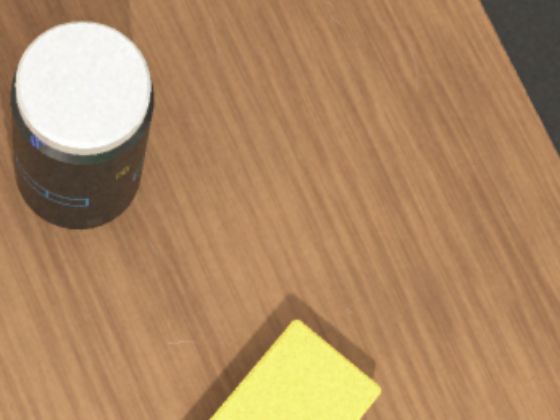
the point at [57, 160] vs the point at [262, 33] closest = point at [57, 160]
depth at the jar at [81, 123] (m) = 0.810
the point at [87, 157] distance from lens (m) = 0.824
the point at [321, 343] distance from viewpoint (m) = 0.905
camera-to-point at [71, 225] distance (m) = 0.929
the point at [105, 212] depth estimate (m) = 0.917
distance camera to the point at [73, 65] (m) = 0.818
